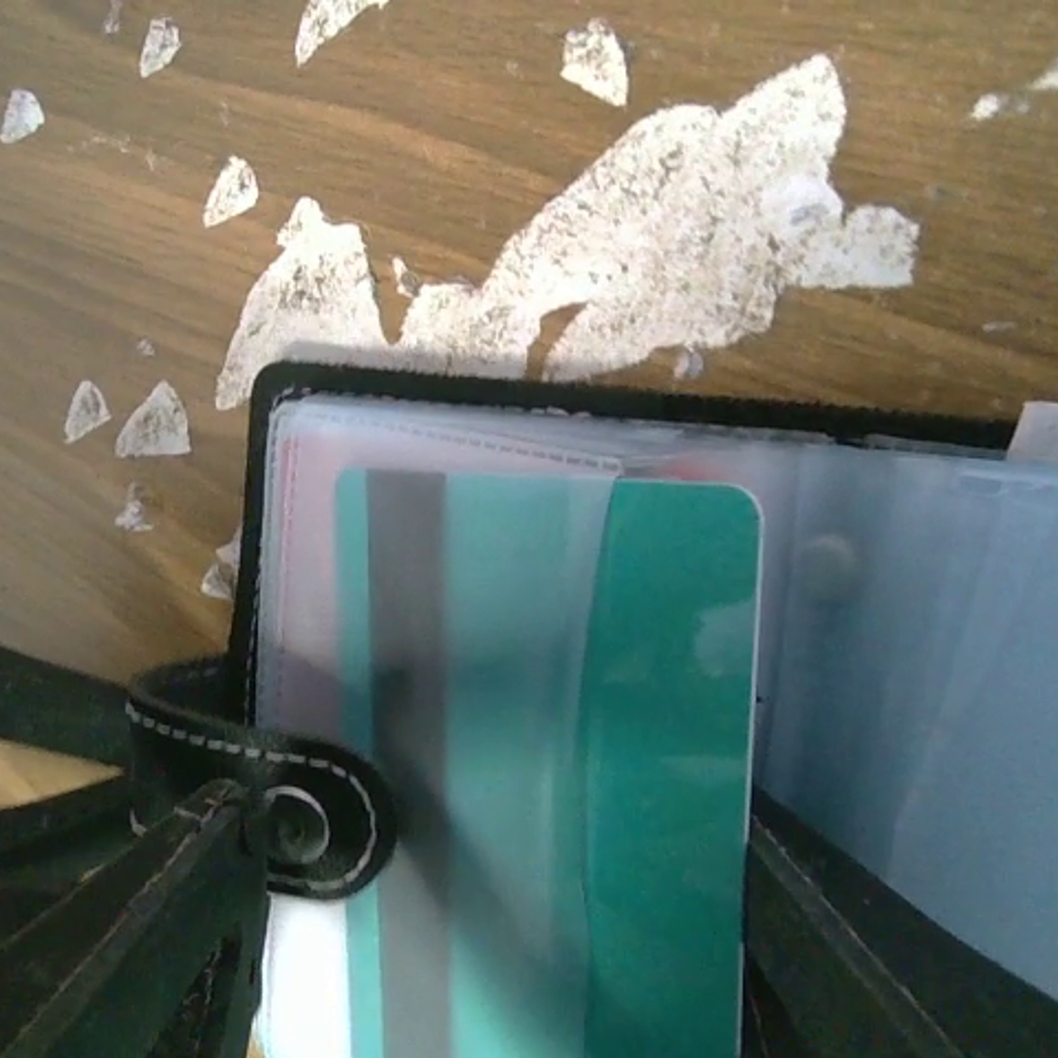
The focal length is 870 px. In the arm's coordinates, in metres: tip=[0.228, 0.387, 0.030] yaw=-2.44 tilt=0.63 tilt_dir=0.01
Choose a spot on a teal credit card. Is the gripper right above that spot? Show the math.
Teal credit card: at (668, 728)
Where the gripper would land: (477, 828)
Gap right in the picture: about 0.023 m
Gap up in the picture: about 0.016 m
Picture right, in the arm's axes = (cos(yaw), sin(yaw)) = (cos(-2.44), sin(-2.44)) = (-0.764, -0.645)
Picture up, in the arm's axes = (-sin(yaw), cos(yaw)) = (0.645, -0.764)
Move = gap right * picture right + gap up * picture up = 0.023 * (-0.764, -0.645) + 0.016 * (0.645, -0.764) = (-0.007, -0.027) m
Goal = tip + move = (0.228, 0.387) + (-0.007, -0.027) = (0.221, 0.360) m
Length of the move = sqrt((-0.007)^2 + (-0.027)^2) = 0.028 m
Lined up (within 0.02 m)? 0.028 >= 0.02, so no
